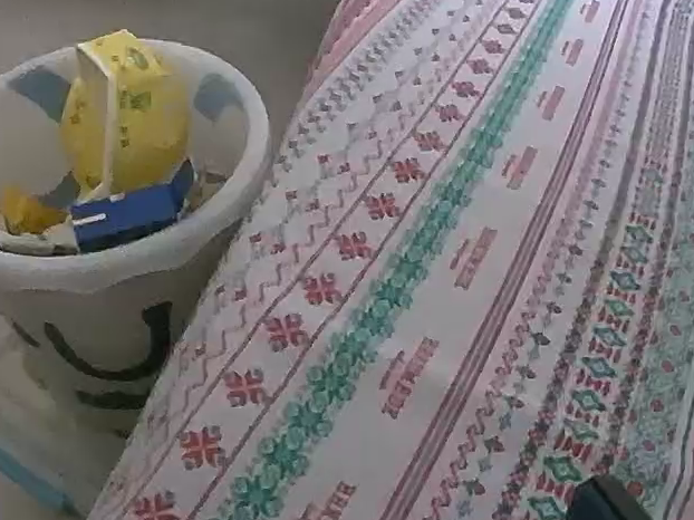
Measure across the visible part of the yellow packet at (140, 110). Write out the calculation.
True span ≈ 7.6 cm
Endpoints: (64, 113), (188, 109)
Apparent span = √((188 - 64)² + (113 - 109)²) = 124 px
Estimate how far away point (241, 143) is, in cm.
37.6
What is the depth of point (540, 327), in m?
0.270
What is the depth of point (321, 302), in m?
0.273
